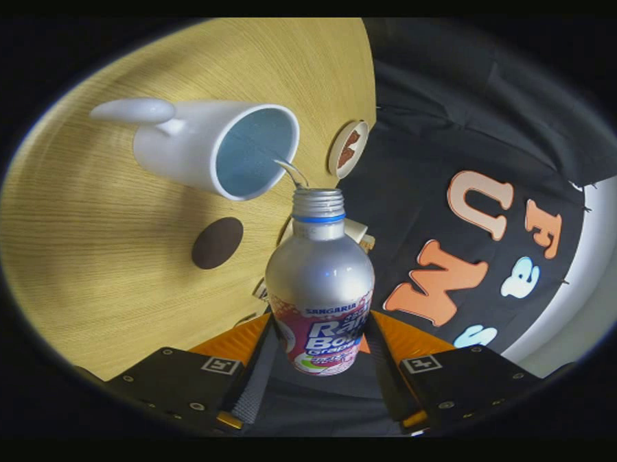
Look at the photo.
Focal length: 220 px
(1) Range to point <294, 358>? Reply in plain English.
Solution: The estimated depth of point <294, 358> from the camera is 5.3 in.
(2) Range to point <290, 336>? Reply in plain English.
Solution: The estimated depth of point <290, 336> from the camera is 4.9 in.
(3) Range to point <355, 95>? Reply in plain English.
Solution: The estimated depth of point <355, 95> from the camera is 18.3 in.
